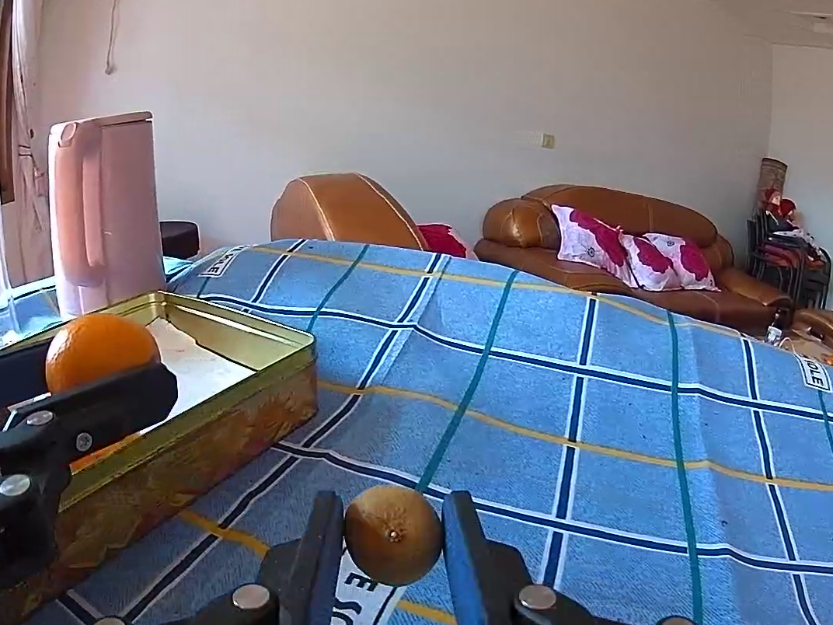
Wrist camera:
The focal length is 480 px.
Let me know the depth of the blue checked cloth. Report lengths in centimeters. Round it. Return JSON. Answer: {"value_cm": 27}
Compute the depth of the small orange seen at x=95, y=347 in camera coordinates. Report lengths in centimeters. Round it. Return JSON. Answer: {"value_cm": 12}
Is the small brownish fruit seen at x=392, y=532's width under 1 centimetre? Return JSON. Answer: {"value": false}
